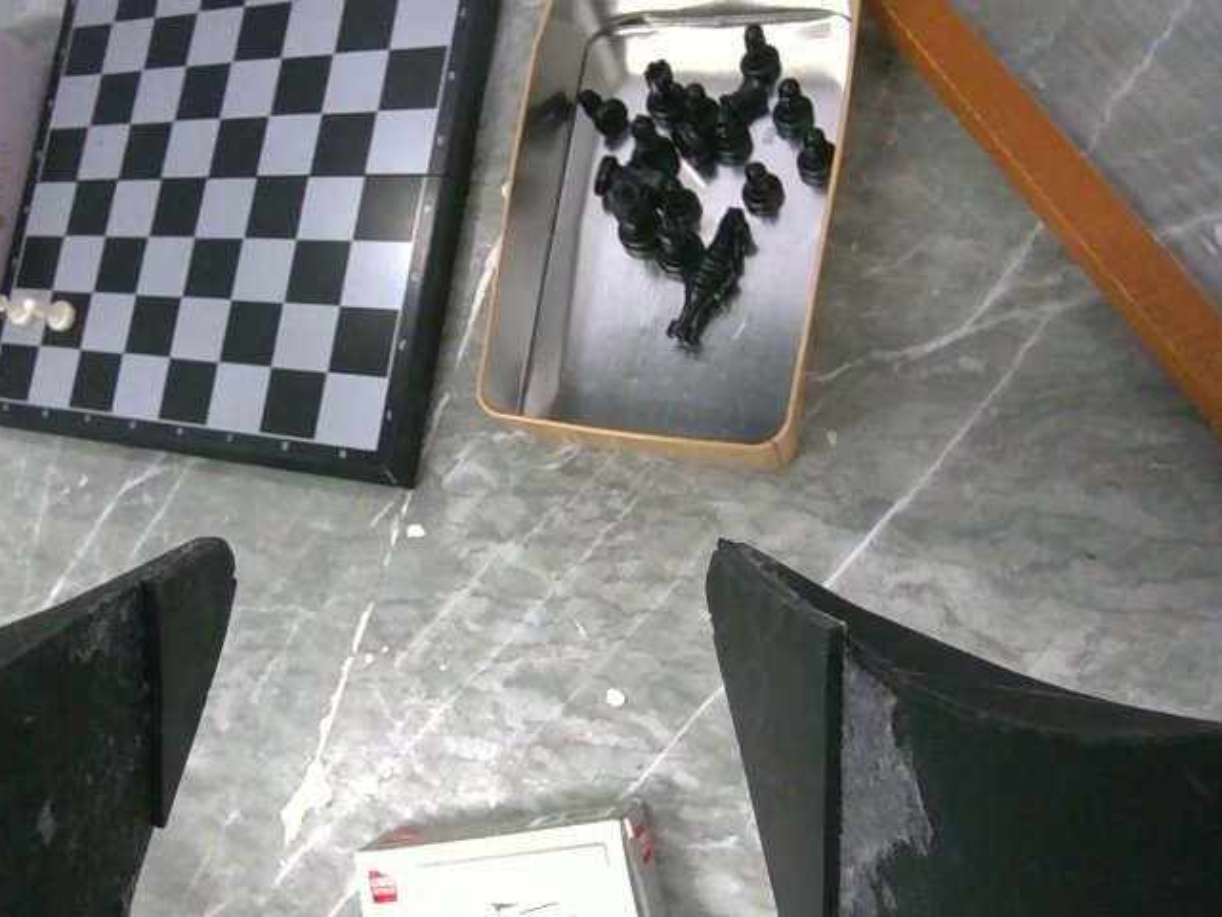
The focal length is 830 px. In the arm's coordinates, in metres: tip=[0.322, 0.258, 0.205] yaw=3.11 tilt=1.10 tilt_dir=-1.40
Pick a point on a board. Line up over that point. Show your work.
Board: pixel (239, 220)
Where the gripper would land: (668, 589)
Gap right in the image ~ -0.203 m
Gap up in the image ~ 0.184 m
Image right, in the arm's axes = (cos(yaw), sin(yaw)) = (cos(3.11), sin(3.11)) = (-1.000, 0.032)
Image up, in the arm's axes = (-sin(yaw), cos(yaw)) = (-0.032, -1.000)
Move = gap right * image right + gap up * image up = -0.203 * (-1.000, 0.032) + 0.184 * (-0.032, -1.000) = (0.197, -0.190) m
Target = tip + move = (0.322, 0.258) + (0.197, -0.190) = (0.519, 0.068) m
Distance to move = sqrt(0.197**2 + (-0.190)**2) = 0.274 m
Lined up already (within 0.02 m)? 0.274 >= 0.02, so no
